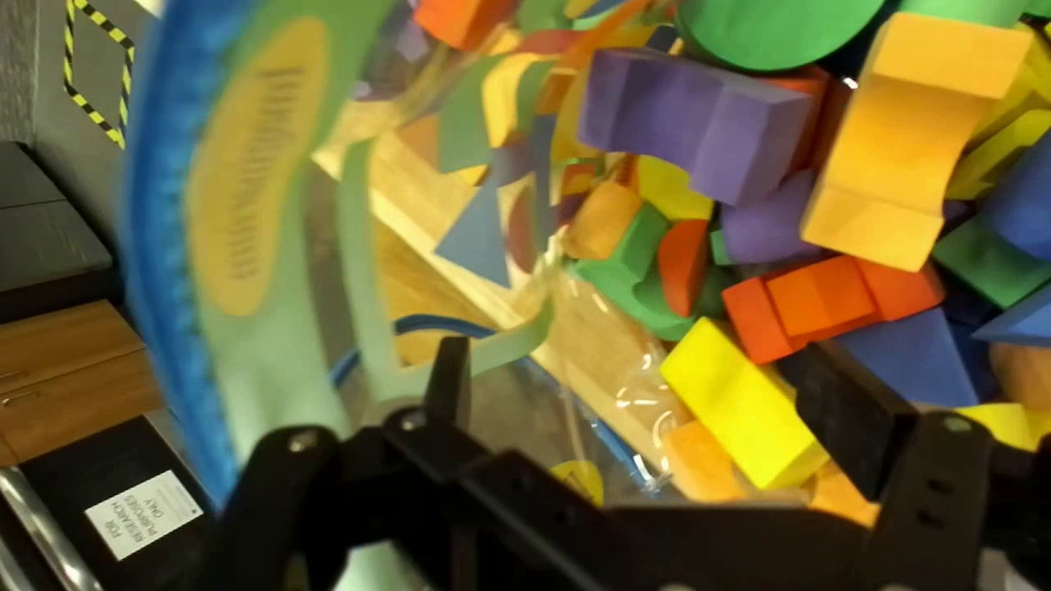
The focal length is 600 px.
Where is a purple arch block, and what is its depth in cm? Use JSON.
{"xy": [698, 123], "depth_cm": 23.2}
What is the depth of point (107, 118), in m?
2.624
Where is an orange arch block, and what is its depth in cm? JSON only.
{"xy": [915, 139], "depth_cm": 20.2}
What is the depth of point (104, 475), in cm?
210.7
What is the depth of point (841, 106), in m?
0.240
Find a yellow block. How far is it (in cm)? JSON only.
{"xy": [743, 406], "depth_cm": 27.4}
